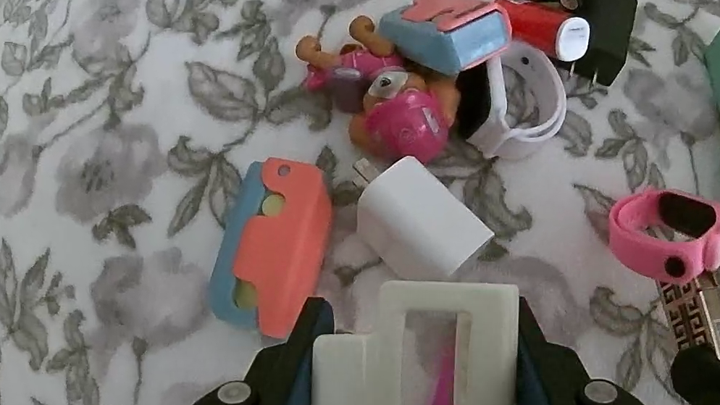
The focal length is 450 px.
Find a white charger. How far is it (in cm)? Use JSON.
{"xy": [415, 224], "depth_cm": 14.8}
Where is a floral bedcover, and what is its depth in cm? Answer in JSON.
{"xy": [61, 130], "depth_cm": 20.3}
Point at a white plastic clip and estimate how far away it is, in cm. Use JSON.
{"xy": [355, 369], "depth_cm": 9.6}
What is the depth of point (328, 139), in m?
0.205
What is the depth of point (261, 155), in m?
0.201
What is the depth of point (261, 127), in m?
0.206
